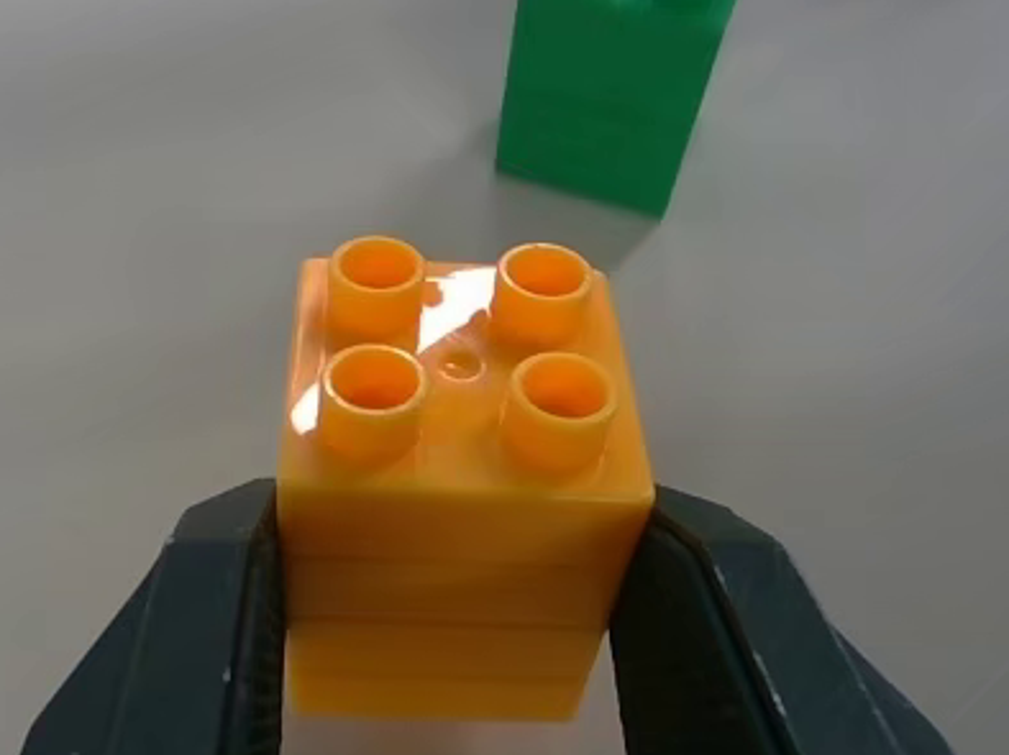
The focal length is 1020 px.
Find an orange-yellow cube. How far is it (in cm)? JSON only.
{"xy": [462, 469], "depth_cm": 8.6}
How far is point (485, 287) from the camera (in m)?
0.104
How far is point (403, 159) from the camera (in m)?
0.182
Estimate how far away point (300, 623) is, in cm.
9.7
